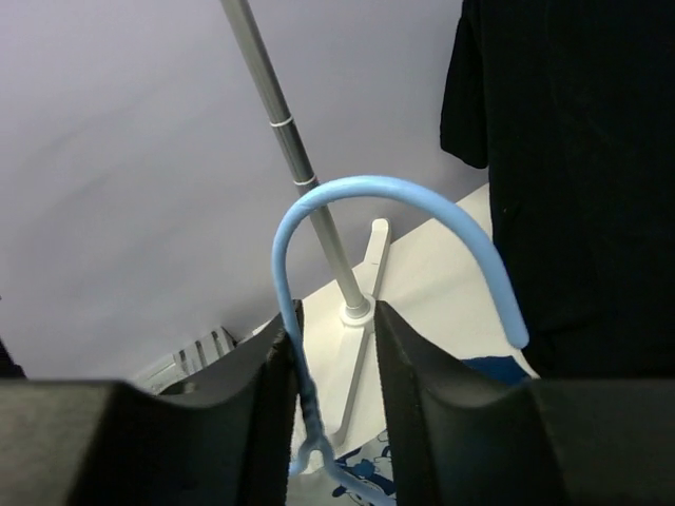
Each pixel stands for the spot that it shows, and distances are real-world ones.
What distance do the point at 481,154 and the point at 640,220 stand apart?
0.349 m

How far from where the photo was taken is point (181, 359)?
0.654 meters

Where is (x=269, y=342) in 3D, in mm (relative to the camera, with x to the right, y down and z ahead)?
(-18, 21, 103)

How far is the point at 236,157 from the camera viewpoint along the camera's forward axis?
0.529m

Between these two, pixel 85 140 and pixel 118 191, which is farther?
pixel 118 191

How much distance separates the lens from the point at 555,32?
296mm

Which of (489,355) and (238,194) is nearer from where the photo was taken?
(489,355)

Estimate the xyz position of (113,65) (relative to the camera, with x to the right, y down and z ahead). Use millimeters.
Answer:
(-233, -196, 417)

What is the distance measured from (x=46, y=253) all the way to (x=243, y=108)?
0.977ft

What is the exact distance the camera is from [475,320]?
53.5 centimetres

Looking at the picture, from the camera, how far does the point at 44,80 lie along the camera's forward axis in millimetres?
403

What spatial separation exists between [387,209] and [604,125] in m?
0.432

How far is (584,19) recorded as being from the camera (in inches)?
10.34

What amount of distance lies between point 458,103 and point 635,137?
0.322m

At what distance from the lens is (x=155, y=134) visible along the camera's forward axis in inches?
18.58

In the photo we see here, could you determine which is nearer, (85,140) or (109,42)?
(109,42)

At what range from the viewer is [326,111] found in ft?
1.818

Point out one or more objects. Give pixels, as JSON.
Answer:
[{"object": "blue hanger", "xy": [390, 194]}]
